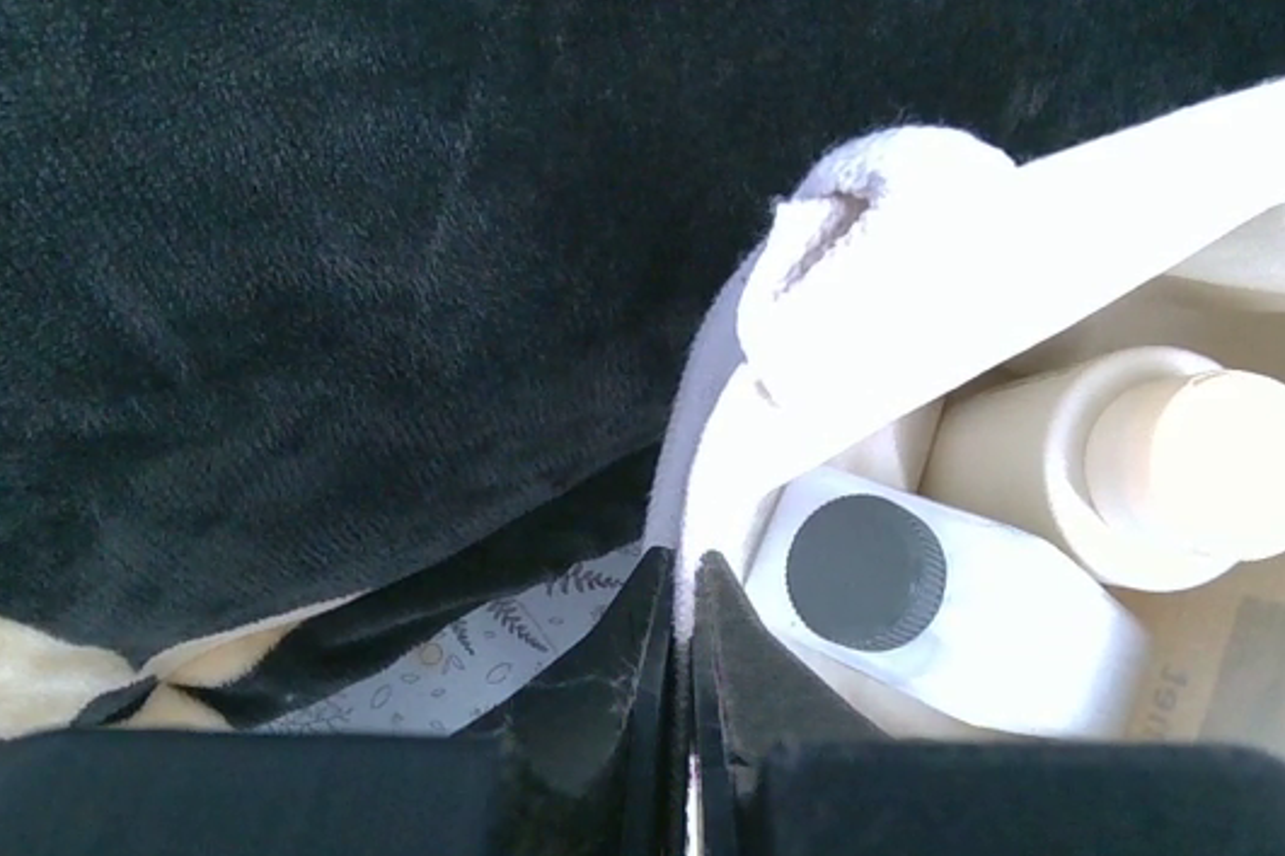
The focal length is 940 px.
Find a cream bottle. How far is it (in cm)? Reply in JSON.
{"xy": [1170, 467], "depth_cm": 22.4}
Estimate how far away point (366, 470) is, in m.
0.199
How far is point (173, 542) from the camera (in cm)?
19.0
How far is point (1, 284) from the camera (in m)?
0.144
